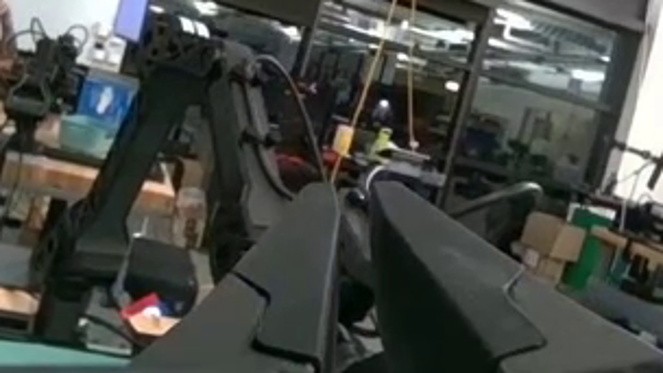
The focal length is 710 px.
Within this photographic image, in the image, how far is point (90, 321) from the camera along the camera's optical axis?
2.744 feet

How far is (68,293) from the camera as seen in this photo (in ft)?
2.601

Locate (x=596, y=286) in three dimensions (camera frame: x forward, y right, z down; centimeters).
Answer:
(363.9, 130.7, 48.5)

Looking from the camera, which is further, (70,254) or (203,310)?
(70,254)

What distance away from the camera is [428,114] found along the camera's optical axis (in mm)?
4982

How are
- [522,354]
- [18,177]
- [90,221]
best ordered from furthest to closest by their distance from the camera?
[18,177], [90,221], [522,354]

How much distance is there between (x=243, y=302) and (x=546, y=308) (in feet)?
0.094

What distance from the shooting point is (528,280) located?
0.245 feet

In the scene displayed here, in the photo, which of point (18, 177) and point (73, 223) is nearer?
point (73, 223)

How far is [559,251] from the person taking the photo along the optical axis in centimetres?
499.3

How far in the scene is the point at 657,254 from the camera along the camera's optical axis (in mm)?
3310

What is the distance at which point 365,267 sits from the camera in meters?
0.461

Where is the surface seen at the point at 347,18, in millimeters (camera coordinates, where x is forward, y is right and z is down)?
(4801, 110, -1162)

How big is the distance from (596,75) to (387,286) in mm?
5441

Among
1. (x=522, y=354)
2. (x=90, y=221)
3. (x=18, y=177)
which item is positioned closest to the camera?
(x=522, y=354)

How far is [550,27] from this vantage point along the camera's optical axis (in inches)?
197.97

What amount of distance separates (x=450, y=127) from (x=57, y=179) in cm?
370.1

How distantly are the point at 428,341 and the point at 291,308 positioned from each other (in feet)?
0.060

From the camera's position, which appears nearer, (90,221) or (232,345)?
(232,345)

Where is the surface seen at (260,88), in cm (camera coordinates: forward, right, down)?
(58.5, -6.0, -8.3)

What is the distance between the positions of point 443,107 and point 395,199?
4.981m

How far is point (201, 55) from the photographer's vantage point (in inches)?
26.22

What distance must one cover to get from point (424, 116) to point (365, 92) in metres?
0.462
